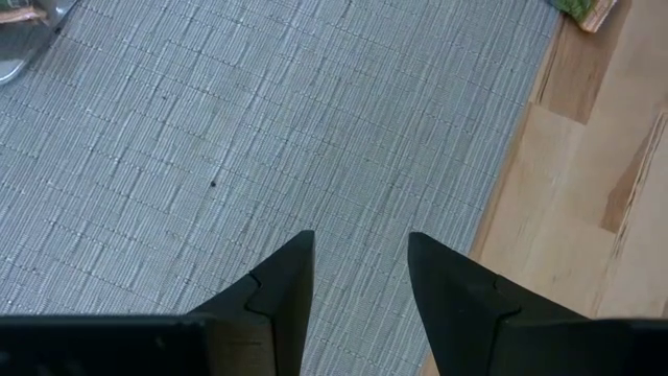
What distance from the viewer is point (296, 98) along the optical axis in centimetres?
23.2

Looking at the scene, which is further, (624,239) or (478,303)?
(624,239)

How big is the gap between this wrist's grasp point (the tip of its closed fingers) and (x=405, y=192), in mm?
124

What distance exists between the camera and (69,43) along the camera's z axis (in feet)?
0.76

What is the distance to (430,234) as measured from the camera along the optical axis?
0.737 ft

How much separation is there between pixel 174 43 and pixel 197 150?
0.260 feet

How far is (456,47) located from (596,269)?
0.588 feet

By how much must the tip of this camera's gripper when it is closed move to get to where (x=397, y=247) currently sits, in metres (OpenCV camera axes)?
(0.030, 0.018, 0.114)

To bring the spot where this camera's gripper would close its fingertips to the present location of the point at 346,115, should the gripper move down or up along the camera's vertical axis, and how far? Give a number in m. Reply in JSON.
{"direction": "up", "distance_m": 0.071}

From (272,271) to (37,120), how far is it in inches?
9.87

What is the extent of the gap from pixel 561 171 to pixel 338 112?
0.16 metres

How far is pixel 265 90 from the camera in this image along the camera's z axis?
9.15 inches

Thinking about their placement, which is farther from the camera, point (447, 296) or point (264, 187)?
point (264, 187)

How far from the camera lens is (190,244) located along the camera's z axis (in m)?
0.22

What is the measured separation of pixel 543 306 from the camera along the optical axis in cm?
6.3

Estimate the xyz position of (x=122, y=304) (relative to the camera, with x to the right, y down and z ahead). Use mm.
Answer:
(-138, 73, 216)

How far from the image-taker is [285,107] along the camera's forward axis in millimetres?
231

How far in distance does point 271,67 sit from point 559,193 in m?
0.22

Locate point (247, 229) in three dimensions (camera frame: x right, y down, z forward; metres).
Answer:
(-0.058, 0.025, 0.222)

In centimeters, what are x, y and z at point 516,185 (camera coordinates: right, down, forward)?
(12.2, -0.4, 22.9)

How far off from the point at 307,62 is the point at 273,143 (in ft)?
0.20

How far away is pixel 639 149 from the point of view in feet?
0.77

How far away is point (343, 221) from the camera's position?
8.83 inches

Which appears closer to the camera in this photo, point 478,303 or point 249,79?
point 478,303

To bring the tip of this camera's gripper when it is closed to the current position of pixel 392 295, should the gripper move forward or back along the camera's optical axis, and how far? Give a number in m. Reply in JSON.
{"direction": "forward", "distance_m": 0.110}
